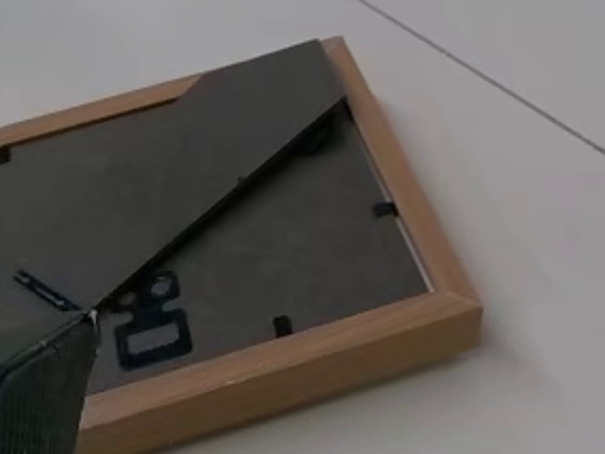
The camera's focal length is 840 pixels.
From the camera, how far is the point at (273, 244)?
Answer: Roughly 22.8 cm
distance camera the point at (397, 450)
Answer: Roughly 21.2 cm
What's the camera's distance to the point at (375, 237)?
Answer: Roughly 22.6 cm
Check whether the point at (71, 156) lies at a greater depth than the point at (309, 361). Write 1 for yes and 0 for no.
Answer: 1
